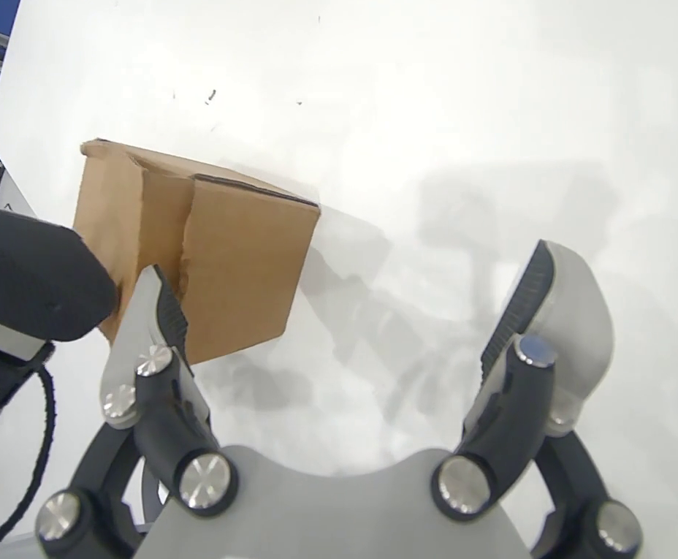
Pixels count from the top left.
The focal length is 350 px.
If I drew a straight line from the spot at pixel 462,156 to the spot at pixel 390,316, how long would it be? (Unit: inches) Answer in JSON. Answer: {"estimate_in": 3.1}
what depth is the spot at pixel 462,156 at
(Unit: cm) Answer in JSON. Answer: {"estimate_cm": 14.8}
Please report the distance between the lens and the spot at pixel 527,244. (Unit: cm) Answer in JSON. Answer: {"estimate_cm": 13.9}
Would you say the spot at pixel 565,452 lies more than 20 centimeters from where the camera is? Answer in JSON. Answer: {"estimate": false}
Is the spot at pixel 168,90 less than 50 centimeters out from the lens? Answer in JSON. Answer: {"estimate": true}
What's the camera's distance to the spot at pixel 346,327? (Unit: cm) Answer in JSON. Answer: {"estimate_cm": 18.1}
